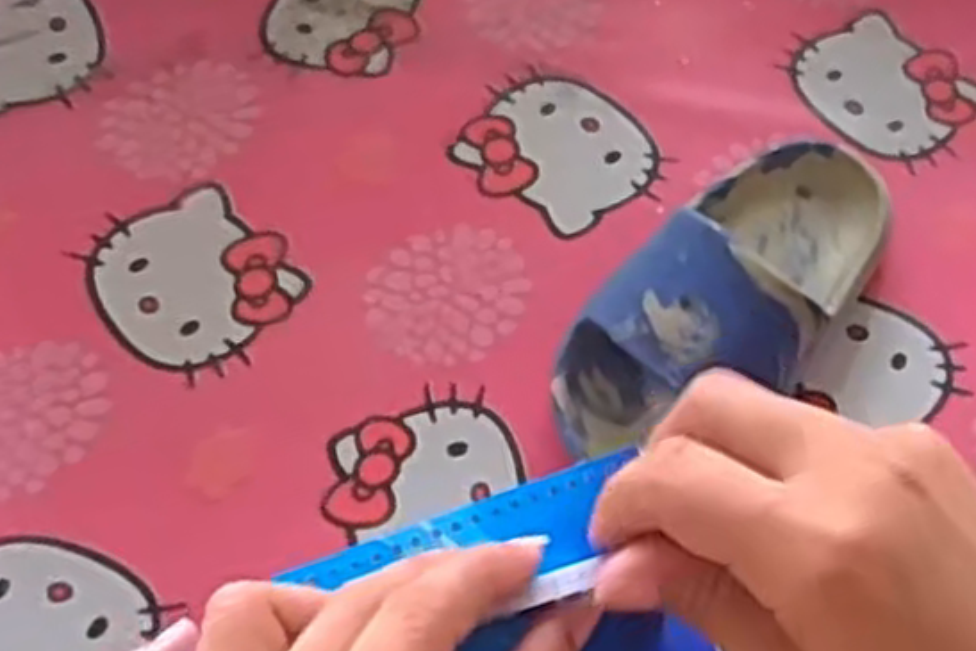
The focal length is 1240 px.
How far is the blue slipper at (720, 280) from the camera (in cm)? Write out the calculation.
Edges: (571, 460), (868, 166)
Real size across the line of sight ≈ 16.7 cm
Apparent size = √((868 − 571)² + (460 − 166)²) = 418 px
Distance = focal length × real size ÷ apparent size = 1240 × 16.7 ÷ 418 = 49.5 cm
